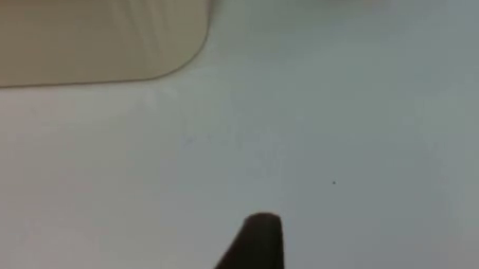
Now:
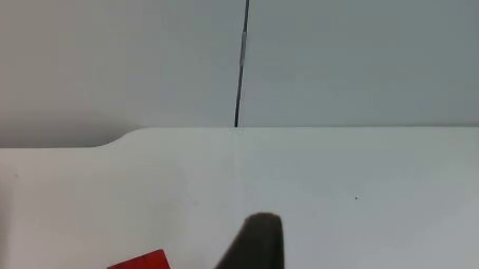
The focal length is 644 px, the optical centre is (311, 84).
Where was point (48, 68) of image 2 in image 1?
out of view
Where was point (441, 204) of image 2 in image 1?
out of view
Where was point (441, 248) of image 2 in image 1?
out of view
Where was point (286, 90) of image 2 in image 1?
out of view
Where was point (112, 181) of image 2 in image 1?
out of view
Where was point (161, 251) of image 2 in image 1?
out of view
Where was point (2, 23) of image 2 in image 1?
out of view
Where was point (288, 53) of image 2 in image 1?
out of view
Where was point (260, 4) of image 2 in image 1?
out of view
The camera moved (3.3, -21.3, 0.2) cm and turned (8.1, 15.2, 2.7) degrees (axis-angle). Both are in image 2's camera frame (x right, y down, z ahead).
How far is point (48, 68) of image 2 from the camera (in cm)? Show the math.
In image 1: out of view, so can't triangulate
Estimated depth ≈ 66.3 cm
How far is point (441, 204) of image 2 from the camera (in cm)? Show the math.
In image 1: out of view, so can't triangulate
Estimated depth ≈ 71.3 cm
